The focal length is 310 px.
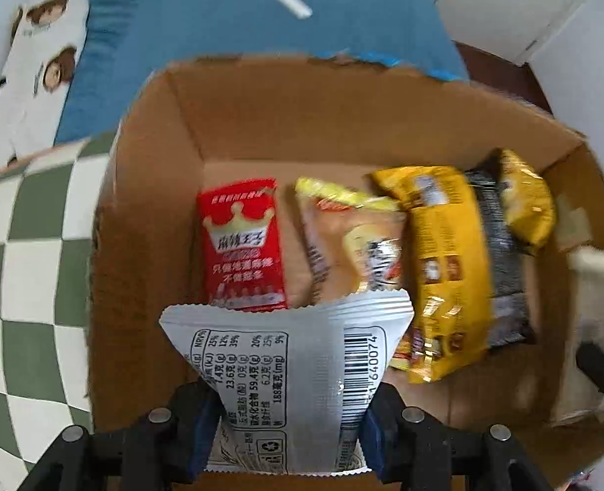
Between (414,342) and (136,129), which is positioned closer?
(136,129)

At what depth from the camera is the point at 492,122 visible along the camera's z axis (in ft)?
0.552

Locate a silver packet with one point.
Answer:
(286, 367)

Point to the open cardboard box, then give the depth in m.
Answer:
[142,218], 0.143 m

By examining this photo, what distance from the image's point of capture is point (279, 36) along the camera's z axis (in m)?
0.640

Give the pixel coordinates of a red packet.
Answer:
(242,248)

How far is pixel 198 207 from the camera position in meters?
0.209

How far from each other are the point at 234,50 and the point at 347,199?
0.646m

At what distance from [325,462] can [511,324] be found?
0.174m

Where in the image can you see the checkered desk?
[19, 258]

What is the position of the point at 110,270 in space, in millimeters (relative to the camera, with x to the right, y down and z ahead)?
(-83, 9, 115)

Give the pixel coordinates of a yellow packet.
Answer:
[445,277]

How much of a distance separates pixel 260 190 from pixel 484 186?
0.551 feet

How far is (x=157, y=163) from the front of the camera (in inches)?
6.07

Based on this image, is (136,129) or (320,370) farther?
(136,129)

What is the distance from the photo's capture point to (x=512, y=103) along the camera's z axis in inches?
5.90

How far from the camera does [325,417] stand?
0.082m

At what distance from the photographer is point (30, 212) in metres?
0.196

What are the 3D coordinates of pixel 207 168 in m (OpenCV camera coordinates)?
(-0.072, -0.060, 0.223)

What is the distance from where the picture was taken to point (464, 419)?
0.595 feet

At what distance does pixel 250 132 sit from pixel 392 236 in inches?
4.48

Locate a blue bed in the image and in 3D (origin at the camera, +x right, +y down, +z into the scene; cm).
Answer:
(261,20), at (-9.3, -60.7, 65.0)

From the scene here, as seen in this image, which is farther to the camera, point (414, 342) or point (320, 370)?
point (414, 342)
